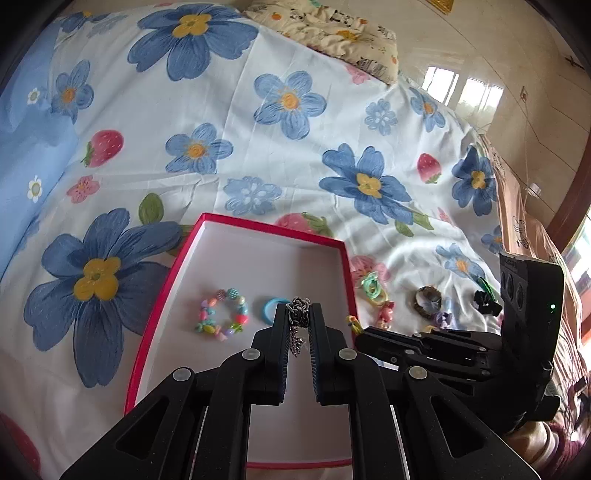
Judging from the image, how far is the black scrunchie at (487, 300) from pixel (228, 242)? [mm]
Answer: Just about 533 mm.
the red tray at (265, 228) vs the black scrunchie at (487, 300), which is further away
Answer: The black scrunchie, by depth.
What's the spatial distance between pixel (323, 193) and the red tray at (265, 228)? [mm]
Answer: It's about 210 mm.
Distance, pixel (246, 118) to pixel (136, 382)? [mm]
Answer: Roughly 491 mm.
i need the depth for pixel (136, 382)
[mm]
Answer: Close to 134 mm.
